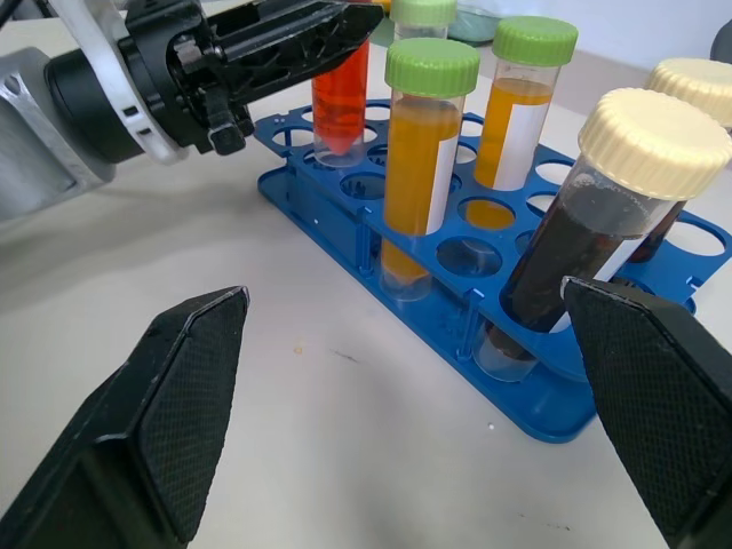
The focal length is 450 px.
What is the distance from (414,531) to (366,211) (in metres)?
0.13

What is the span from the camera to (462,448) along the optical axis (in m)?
0.18

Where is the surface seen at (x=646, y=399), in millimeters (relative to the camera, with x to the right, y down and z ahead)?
(45, 20, 71)

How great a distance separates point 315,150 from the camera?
0.25m

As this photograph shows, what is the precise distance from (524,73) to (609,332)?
152 millimetres

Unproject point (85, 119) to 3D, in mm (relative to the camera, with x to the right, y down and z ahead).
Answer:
(-109, -61, 178)

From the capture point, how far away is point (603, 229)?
129 mm

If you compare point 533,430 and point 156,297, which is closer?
point 533,430

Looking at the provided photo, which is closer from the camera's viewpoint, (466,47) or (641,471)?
(641,471)

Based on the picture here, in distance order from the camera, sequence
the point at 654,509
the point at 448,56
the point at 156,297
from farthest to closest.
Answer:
1. the point at 156,297
2. the point at 448,56
3. the point at 654,509

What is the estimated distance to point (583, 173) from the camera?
0.12 metres

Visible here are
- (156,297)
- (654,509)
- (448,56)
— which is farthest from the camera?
(156,297)

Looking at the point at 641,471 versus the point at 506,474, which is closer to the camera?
the point at 641,471

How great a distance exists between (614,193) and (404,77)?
0.08m

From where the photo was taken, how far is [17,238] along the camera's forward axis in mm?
260

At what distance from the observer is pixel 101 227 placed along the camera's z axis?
10.63 inches

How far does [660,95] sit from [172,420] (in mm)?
142

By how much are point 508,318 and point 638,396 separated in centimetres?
9.2

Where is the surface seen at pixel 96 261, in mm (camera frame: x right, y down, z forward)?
(-145, -7, 247)

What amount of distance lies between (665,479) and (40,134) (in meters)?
0.22

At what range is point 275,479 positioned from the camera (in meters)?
0.16

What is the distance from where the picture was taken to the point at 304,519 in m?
0.15

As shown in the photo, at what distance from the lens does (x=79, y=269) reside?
0.794 ft
